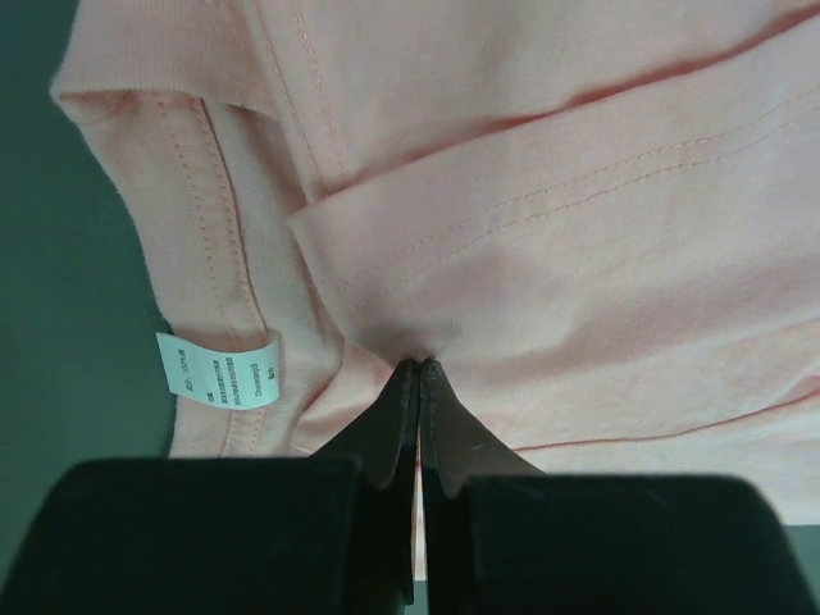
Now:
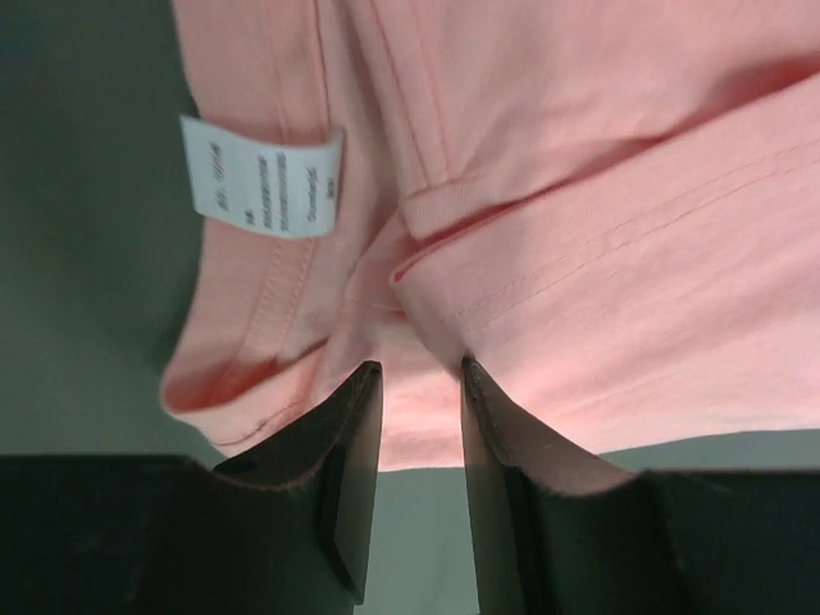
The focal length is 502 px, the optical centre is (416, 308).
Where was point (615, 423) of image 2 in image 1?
hidden
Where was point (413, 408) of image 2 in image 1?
hidden
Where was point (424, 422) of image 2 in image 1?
hidden
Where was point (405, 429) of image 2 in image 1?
hidden
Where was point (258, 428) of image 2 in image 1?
hidden
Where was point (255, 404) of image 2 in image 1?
hidden
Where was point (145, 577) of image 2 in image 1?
on the gripper
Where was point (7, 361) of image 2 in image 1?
out of view
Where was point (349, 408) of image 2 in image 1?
on the gripper
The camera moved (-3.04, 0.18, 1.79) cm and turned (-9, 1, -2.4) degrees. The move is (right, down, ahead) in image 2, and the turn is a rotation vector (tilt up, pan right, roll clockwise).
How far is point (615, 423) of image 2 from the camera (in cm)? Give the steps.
Same point in image 1: hidden, so can't triangulate
Depth by eye ≈ 19.4 cm
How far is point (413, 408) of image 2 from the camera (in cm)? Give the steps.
Same point in image 1: hidden, so can't triangulate
Depth by eye ≈ 17.1 cm
